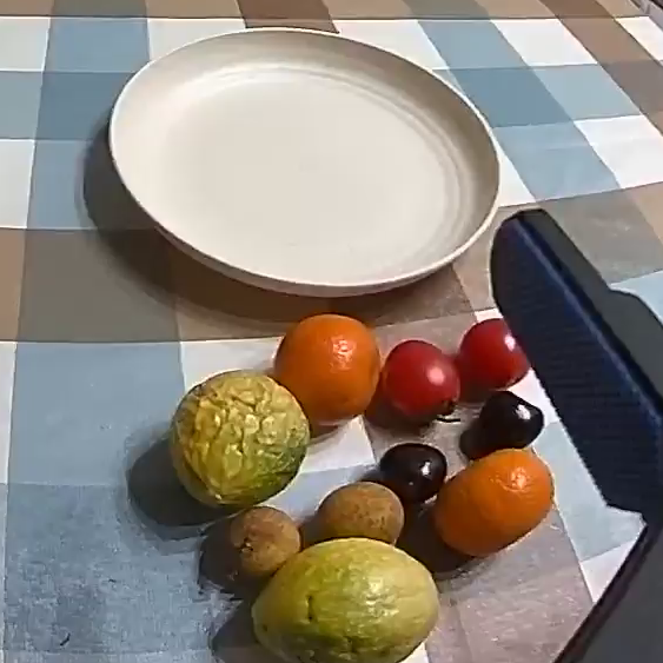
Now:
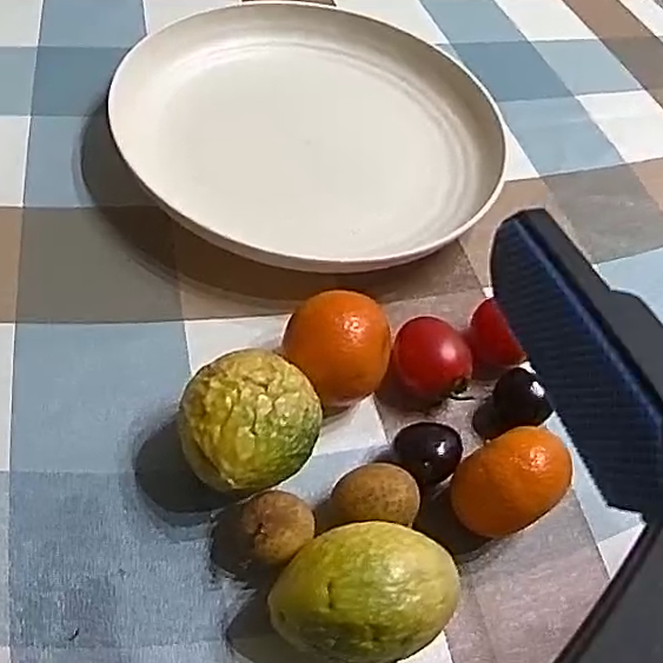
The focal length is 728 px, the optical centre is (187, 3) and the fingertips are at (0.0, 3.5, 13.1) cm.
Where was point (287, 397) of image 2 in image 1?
[274, 417]
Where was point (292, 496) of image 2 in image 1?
[278, 512]
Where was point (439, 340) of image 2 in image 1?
[428, 364]
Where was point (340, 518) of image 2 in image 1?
[325, 534]
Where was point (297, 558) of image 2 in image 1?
[281, 572]
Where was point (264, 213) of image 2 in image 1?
[261, 238]
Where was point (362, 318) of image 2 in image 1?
[350, 341]
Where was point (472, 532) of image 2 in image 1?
[455, 551]
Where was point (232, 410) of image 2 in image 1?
[220, 428]
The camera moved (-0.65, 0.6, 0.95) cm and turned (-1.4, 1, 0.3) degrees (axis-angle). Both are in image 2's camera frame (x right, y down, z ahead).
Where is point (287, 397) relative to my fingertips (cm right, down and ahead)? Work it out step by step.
Same point in image 1: (274, 417)
Lens distortion: large, but it has little effect on this depth
With the camera's turn undone = (274, 417) rotated by (1.4, -1, -0.3) degrees = (262, 393)
Disparity in x = 262 - 287 = -25 px
Pixels from centre = 262 - 187 = 75 px
Depth = (focal length * move right - pixels from centre * move ahead) / disparity = (728 * (-0.65) - 75 * 0.95) / (-25) = (-473.2 - 71.25) / (-25) = -544.45 / (-25) = 21.8 cm
Right of the camera: about 3.4 cm
Down from the camera: about 13.3 cm
From the fingertips = (right, down, depth) - fingertips = (3.4, 13.3, 21.8) - (0.0, 3.5, 13.1) = (3.4, 9.8, 8.7) cm
Between the fingers? no
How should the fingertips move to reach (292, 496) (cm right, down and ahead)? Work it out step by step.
Same point in image 1: (278, 512)
Lens distortion: large, but it has little effect on this depth
With the camera's turn undone = (278, 512) rotated by (1.4, -1, -0.3) degrees = (266, 485)
Disparity in x = 266 - 292 = -26 px
Pixels from centre = 266 - 187 = 79 px
Depth = (focal length * move right - pixels from centre * move ahead) / disparity = (728 * (-0.65) - 79 * 0.95) / (-26) = (-473.2 - 75.05) / (-26) = -548.25 / (-26) = 21.1 cm
Right of the camera: about 3.7 cm
Down from the camera: about 17.4 cm
From the fingertips = (right, down, depth) - fingertips = (3.7, 17.4, 21.1) - (0.0, 3.5, 13.1) = (3.7, 13.9, 8.0) cm
Between the fingers? no
